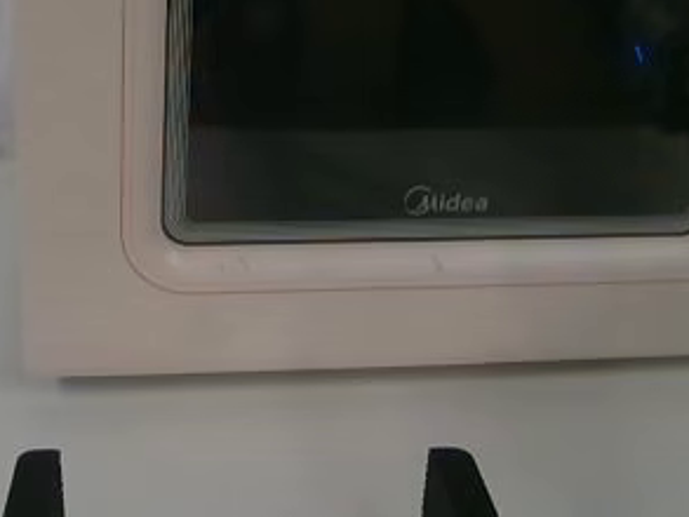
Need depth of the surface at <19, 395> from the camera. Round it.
39 cm.

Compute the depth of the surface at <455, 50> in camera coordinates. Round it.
35 cm.

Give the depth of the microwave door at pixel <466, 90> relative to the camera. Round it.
36 cm.

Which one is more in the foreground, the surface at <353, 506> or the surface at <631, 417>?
The surface at <353, 506>.

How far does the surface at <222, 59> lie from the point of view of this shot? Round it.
33 cm.

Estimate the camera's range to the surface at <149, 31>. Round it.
31 cm.

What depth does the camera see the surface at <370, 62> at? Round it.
34 cm.

